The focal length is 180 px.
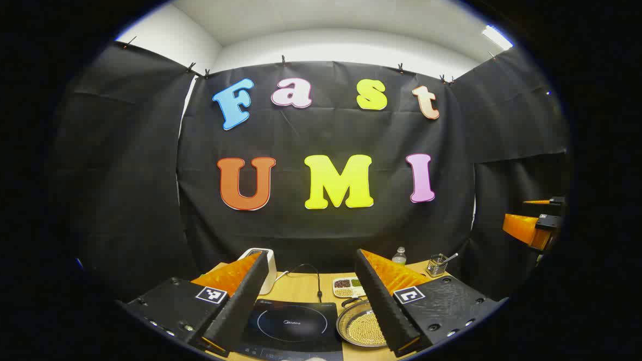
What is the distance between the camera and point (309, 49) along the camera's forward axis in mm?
869

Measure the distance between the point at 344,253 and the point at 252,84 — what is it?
1162mm

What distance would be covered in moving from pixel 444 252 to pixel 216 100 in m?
1.67

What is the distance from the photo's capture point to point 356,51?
88.7cm

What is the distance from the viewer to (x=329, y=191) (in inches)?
32.02

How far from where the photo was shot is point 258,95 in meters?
0.81

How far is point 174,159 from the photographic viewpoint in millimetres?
688

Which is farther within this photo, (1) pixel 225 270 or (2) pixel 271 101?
(2) pixel 271 101

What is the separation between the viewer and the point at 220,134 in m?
0.78

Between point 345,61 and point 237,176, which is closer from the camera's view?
point 237,176

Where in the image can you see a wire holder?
[436, 264]

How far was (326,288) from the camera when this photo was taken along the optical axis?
57.2cm

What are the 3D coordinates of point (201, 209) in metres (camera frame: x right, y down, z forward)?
(-0.624, 0.176, 0.748)

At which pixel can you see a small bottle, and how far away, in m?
[399,256], 0.548 m

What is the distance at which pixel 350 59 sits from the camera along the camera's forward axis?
34.44 inches

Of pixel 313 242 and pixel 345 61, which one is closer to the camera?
pixel 313 242

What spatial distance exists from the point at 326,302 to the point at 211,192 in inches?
30.29

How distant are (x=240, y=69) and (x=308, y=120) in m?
0.65

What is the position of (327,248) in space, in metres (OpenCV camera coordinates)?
(0.034, 0.375, 0.789)

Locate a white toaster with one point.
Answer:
(269,279)

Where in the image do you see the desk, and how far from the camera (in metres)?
[301, 287], 0.582 metres

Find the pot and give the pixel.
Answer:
(362, 328)

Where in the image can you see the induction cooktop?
[291, 328]
